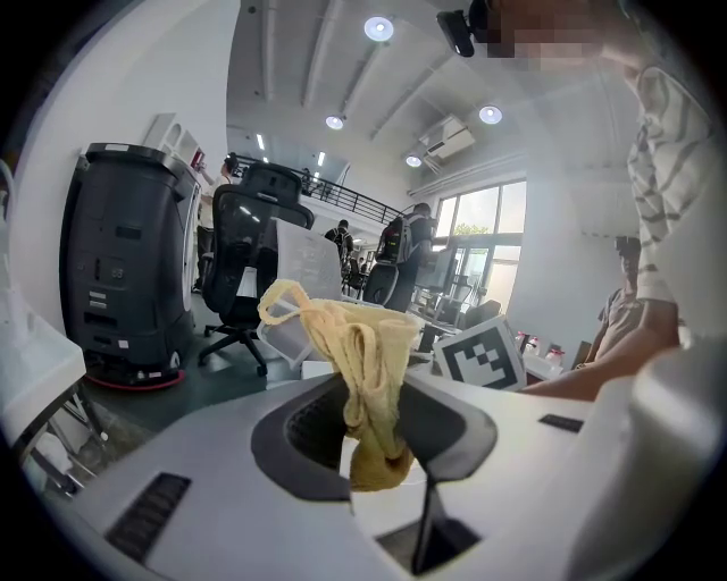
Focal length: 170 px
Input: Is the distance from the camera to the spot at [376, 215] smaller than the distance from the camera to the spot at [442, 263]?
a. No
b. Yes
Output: a.
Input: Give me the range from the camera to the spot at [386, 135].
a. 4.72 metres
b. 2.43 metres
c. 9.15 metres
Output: a.
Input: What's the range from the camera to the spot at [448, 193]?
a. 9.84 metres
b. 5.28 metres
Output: b.
